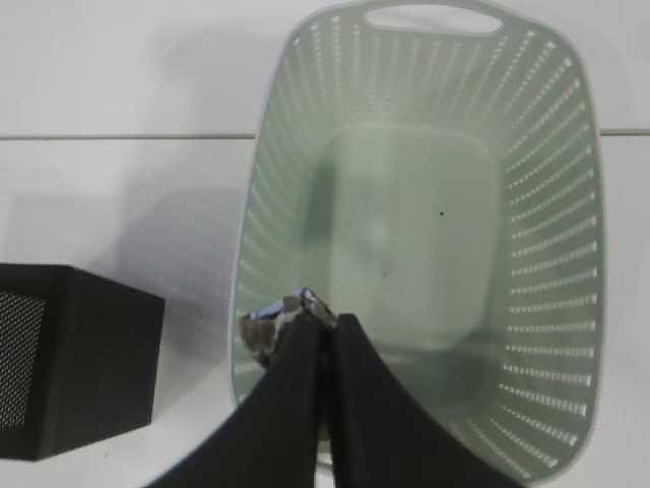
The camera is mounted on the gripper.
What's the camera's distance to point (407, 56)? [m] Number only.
0.277
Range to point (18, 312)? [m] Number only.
0.193
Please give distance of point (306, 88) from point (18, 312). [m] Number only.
0.175
